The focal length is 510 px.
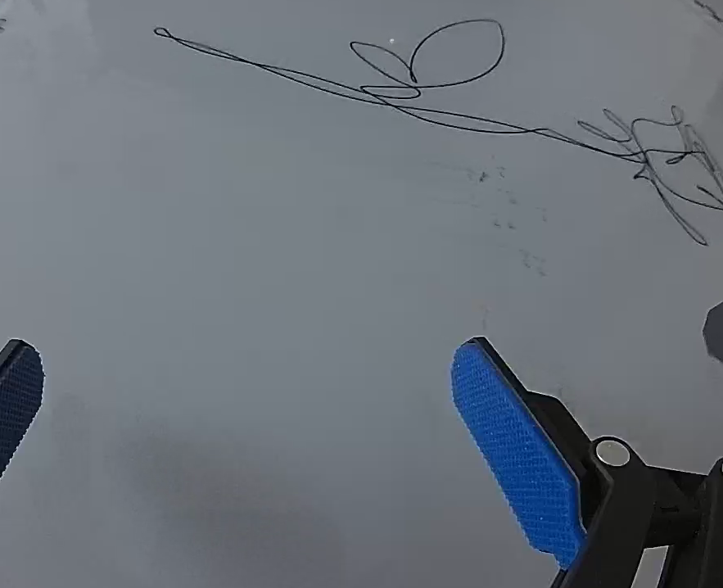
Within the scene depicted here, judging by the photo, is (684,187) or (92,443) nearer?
(92,443)

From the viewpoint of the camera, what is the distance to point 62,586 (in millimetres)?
82

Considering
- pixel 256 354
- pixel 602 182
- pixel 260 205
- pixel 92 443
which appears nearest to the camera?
pixel 92 443

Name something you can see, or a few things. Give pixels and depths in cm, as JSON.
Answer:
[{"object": "round grey bench", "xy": [166, 269], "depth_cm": 12.5}]

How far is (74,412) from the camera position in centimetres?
10.2

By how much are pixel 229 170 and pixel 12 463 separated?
0.10 metres

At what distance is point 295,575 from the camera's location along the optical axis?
0.318 feet

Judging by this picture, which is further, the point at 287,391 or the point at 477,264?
the point at 477,264

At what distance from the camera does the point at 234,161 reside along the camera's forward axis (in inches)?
5.85

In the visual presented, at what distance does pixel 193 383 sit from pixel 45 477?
0.04 meters

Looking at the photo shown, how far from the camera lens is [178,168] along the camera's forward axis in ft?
0.47

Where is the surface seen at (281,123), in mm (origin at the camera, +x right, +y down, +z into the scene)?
(-26, -57, 161)

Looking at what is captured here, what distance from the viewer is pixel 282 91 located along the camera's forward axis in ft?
0.56

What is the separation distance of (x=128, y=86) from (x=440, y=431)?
154 mm

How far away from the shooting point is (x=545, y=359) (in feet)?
0.45

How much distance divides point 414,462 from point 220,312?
60 mm

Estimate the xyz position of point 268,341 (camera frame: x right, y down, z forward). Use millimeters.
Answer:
(-22, 12, 122)

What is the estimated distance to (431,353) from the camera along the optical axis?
0.13 metres
